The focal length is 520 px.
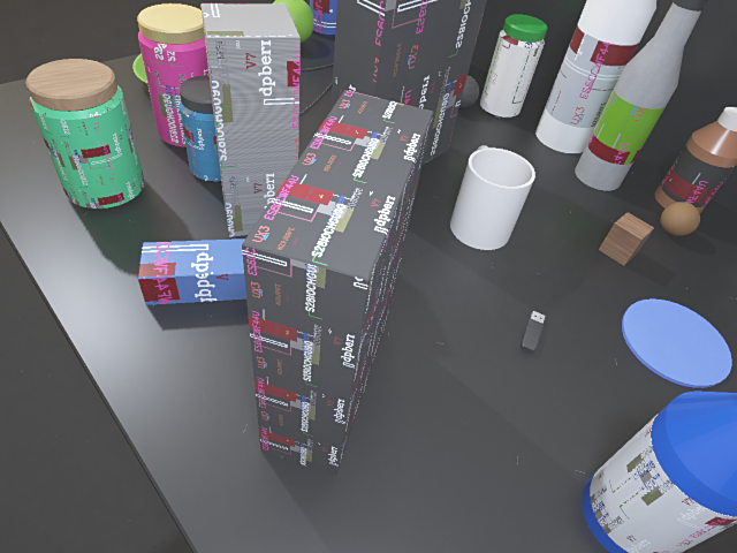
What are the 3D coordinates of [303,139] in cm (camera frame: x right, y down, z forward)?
(-8.3, -17.5, 67.1)

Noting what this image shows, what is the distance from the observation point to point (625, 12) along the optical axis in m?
0.585

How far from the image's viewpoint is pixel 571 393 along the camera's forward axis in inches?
17.92

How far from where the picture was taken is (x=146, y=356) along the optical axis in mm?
433

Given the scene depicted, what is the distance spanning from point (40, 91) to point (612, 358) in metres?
0.562

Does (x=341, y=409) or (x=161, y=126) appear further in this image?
(x=161, y=126)

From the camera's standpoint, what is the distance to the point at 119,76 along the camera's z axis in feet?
2.381

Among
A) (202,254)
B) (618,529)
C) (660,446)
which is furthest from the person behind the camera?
(202,254)

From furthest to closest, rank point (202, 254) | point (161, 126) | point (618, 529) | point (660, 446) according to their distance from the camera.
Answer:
point (161, 126)
point (202, 254)
point (618, 529)
point (660, 446)

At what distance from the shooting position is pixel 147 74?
57.1cm

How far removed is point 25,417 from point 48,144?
0.820 m

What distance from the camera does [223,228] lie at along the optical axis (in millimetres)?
545

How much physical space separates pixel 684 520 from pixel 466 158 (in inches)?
19.04

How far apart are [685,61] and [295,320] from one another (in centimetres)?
81.2

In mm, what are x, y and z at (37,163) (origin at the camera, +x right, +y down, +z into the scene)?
(-369, -126, 583)

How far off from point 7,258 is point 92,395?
0.506 meters

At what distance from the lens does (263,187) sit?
50.3cm

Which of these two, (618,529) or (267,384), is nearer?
(267,384)

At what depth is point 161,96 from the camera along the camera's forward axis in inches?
22.78

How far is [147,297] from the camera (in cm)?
46.1

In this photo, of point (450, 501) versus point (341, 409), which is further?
point (450, 501)

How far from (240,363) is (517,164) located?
1.133 feet

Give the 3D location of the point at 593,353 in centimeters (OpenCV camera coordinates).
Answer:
(21.0, 7.1, 48.8)
